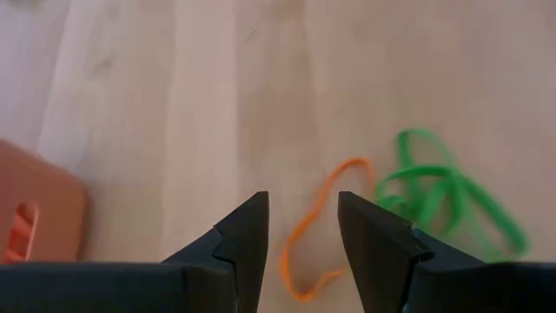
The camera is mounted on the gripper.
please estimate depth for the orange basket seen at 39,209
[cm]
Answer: 13.2
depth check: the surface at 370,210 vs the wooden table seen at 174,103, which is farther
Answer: wooden table seen at 174,103
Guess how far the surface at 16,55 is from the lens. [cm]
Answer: 22.1
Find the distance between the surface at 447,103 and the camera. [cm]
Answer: 15.4
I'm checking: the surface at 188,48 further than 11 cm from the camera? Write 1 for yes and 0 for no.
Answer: 1
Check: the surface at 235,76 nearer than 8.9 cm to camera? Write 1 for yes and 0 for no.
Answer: 0
